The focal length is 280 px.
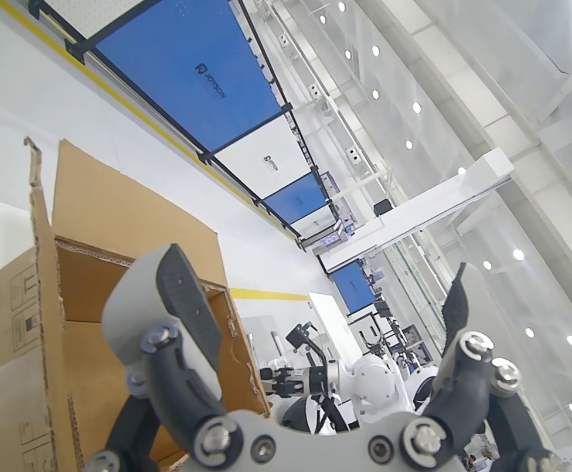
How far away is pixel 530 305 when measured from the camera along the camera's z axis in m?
5.258

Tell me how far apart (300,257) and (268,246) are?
151.6 cm

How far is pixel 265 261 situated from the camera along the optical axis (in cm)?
339.2

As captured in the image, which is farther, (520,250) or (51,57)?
(520,250)

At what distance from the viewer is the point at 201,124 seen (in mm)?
2784

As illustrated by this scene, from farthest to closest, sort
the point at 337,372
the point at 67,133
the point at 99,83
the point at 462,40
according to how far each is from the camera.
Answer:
the point at 462,40 → the point at 99,83 → the point at 67,133 → the point at 337,372

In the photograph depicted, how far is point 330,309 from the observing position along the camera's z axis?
6.802ft

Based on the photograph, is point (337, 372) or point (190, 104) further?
point (190, 104)

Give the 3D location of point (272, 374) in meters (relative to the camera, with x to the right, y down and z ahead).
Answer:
(-0.029, 0.295, 0.584)

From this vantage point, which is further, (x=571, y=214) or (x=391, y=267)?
(x=391, y=267)

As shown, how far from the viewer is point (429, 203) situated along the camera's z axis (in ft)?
18.098

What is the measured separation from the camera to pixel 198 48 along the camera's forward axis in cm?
220.6

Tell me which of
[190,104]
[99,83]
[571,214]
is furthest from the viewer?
[571,214]

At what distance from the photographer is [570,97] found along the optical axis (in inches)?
144.85

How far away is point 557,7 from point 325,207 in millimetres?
4514

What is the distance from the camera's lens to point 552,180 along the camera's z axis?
419.9cm

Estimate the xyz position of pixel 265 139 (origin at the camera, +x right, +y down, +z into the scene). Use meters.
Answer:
(-0.229, -1.087, 3.276)

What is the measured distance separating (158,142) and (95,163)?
2264 millimetres

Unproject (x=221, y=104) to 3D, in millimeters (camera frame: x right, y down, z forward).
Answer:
(-586, -1199, 2678)

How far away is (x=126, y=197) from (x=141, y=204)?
2.5 centimetres

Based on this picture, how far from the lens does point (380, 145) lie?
7.310 m

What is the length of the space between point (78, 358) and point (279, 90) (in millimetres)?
2895

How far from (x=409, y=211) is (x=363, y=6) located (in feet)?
16.255
